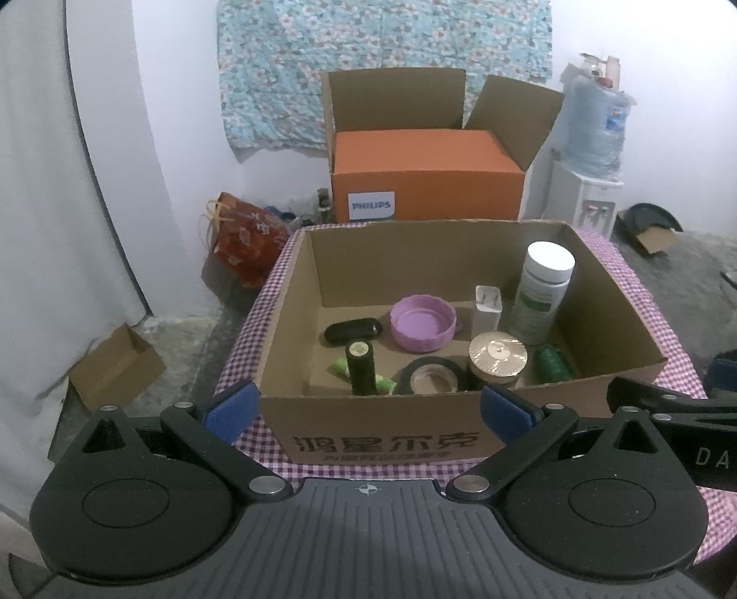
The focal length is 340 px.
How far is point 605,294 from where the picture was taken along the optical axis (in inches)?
11.34

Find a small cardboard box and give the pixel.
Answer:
(115, 367)

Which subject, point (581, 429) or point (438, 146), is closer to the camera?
point (581, 429)

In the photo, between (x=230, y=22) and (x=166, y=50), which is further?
(x=230, y=22)

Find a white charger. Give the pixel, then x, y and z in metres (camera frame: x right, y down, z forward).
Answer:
[488, 307], at (0.125, 0.004, 0.351)

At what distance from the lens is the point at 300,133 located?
4.229 ft

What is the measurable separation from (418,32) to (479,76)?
0.304 meters

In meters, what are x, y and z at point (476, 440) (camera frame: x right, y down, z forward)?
(0.084, 0.107, 0.245)

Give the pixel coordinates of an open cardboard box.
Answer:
[382,443]

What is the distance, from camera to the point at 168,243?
958 mm

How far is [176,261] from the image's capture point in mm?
1008

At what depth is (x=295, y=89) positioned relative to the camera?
3.804ft

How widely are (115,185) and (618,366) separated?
1.235 meters

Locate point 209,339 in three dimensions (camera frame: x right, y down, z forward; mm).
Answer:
(-534, 120, 1072)

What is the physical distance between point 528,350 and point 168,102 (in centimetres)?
110.2

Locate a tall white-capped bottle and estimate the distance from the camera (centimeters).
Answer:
(543, 295), 32.5 centimeters

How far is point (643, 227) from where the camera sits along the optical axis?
4.345 ft

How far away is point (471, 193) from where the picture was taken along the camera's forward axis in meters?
0.706

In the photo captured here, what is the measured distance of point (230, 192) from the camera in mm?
1285

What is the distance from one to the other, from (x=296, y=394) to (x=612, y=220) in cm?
157.3

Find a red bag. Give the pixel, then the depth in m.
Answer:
(244, 240), 1.001 m

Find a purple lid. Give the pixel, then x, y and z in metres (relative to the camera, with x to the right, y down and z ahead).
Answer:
[422, 323], at (0.061, 0.022, 0.389)

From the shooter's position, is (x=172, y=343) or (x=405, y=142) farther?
(x=172, y=343)
